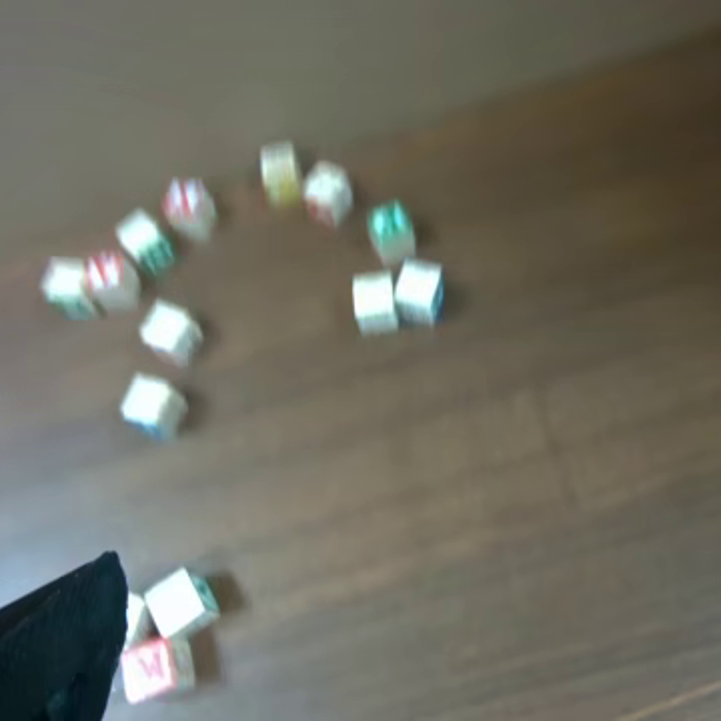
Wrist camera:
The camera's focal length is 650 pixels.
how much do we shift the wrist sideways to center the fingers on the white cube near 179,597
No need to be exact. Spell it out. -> Left: seventeen centimetres
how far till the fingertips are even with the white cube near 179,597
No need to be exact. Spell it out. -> Twenty-four centimetres
